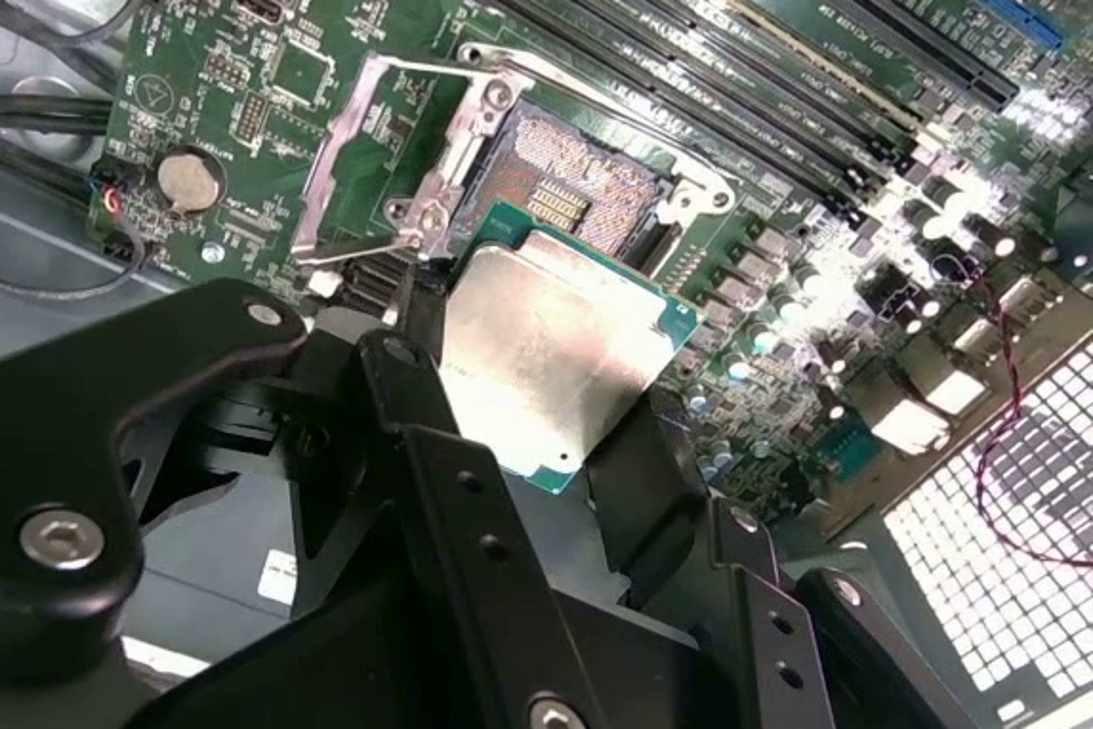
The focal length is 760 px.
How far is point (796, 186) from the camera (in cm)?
24.9
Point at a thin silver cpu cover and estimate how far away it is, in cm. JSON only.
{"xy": [556, 334], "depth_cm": 14.4}
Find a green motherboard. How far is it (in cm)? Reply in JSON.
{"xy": [933, 92], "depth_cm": 22.9}
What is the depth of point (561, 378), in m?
0.148
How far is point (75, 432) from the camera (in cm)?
7.4
